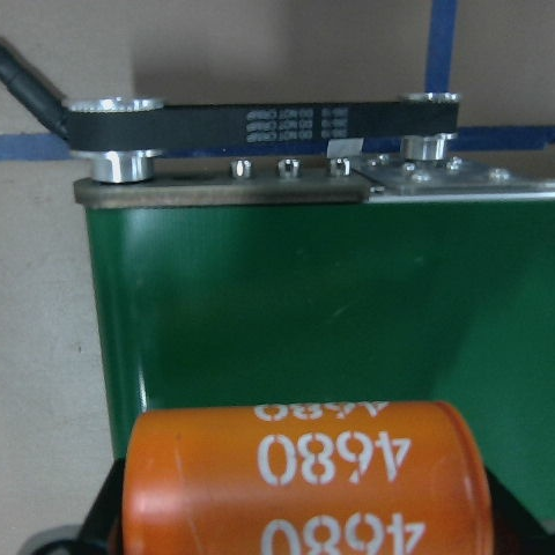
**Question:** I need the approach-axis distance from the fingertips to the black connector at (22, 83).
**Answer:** 0.045 m

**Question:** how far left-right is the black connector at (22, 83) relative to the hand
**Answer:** 0.095 m left

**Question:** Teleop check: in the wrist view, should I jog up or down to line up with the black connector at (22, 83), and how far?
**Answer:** 0.123 m up

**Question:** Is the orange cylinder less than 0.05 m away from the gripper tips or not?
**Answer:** yes

